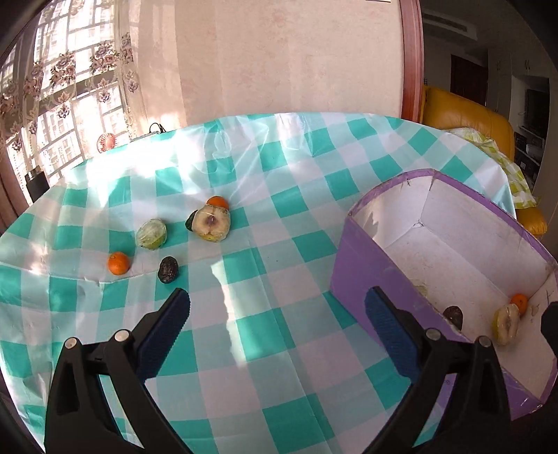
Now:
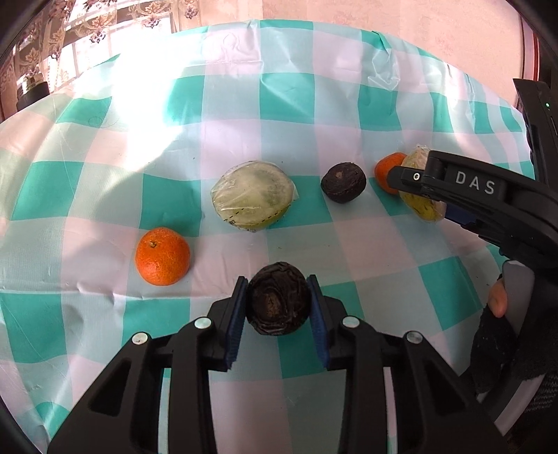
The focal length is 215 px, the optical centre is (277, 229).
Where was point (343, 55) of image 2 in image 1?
[194, 147]
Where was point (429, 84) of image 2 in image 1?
[258, 139]
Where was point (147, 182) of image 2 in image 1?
[110, 233]
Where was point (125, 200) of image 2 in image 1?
[102, 241]
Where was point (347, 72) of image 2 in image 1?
[197, 156]
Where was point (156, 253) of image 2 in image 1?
[115, 260]
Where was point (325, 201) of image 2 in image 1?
[187, 232]
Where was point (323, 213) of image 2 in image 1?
[185, 238]
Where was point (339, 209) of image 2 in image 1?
[193, 235]
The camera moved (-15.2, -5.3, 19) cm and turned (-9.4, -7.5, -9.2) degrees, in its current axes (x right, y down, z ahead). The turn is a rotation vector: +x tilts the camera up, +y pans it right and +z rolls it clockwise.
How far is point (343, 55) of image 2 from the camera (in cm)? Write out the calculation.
Same point in image 1: (194, 147)
Lens distortion: too large to triangulate
Depth ~ 16.6 cm
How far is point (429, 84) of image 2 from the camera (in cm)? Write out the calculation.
Same point in image 1: (258, 139)
Lens distortion: too large to triangulate
Depth ~ 17.9 cm
